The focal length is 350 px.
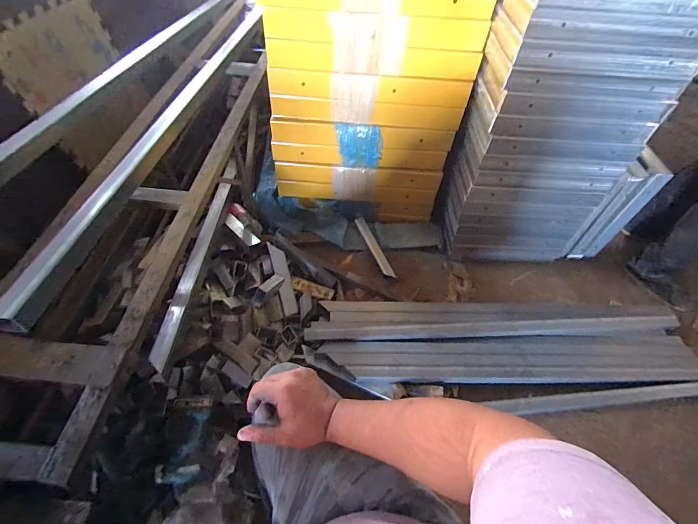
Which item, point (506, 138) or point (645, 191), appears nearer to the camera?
point (506, 138)

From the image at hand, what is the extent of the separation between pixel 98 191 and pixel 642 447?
157.9 centimetres

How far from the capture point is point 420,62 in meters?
1.022

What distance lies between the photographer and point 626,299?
51.85 inches

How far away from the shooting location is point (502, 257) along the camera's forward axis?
4.457 feet

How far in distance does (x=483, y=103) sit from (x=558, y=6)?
29.1 centimetres

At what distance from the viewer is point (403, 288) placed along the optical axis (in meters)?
1.299

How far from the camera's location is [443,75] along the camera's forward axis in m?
1.046

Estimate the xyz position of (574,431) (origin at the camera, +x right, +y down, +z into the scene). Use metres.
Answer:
(0.674, 0.506, 1.047)

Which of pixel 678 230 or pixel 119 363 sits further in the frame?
pixel 678 230

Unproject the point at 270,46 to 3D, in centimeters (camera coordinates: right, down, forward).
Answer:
(-21.7, -59.4, 96.6)

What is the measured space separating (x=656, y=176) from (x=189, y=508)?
5.352 ft

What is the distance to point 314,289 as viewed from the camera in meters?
1.250

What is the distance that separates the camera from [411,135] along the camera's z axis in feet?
3.843

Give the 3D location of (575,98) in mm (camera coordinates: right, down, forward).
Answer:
(567, -409, 876)

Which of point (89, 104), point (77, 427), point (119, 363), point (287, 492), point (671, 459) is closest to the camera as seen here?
point (287, 492)

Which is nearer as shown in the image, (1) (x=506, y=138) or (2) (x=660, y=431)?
(1) (x=506, y=138)

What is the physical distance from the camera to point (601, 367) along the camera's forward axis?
112.3cm

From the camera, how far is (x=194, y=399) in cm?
93.7

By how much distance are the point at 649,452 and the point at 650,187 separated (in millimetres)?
815

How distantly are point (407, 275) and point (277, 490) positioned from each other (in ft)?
3.032

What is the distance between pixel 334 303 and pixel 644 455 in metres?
1.040

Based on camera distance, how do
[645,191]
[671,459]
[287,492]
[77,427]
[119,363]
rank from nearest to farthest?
[287,492], [77,427], [119,363], [671,459], [645,191]
